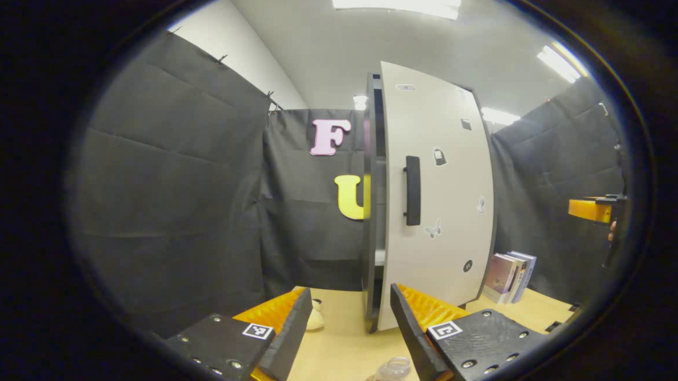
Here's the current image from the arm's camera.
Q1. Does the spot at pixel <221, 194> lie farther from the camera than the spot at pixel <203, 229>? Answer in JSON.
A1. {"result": true}

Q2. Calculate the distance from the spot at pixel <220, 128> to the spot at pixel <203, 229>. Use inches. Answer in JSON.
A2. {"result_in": 18.7}

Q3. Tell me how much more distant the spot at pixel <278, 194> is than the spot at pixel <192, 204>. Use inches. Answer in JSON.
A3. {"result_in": 14.8}

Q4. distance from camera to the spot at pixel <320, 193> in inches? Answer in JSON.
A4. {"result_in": 35.6}

